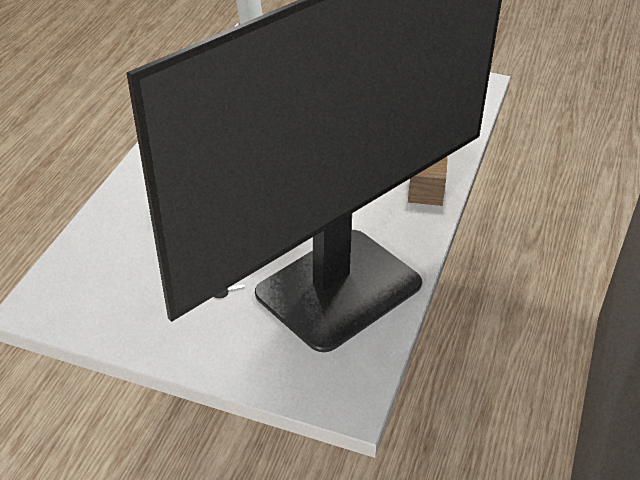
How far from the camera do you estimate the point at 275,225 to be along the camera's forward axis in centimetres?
114.0

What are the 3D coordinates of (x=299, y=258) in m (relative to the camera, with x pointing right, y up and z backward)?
(-0.032, -0.029, -1.380)

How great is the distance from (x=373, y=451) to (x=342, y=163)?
0.382 m

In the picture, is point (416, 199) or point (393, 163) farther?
point (416, 199)

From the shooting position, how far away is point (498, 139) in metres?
2.650

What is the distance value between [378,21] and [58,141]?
1.782m

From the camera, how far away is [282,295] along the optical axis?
1.322 metres

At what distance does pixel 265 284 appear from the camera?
4.390 feet

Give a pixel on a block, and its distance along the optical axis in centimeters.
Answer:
(429, 185), 146.2 centimeters

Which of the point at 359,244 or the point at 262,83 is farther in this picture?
the point at 359,244

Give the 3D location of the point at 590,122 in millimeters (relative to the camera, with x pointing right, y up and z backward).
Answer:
(836, 363, -2716)

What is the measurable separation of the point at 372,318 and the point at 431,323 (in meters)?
0.852

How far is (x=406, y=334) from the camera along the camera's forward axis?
128.1cm

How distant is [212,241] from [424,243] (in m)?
0.462

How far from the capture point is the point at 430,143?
1294 millimetres

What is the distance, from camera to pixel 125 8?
126.34 inches

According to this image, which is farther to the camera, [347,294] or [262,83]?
[347,294]

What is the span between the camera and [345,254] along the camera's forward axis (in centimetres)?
131.6
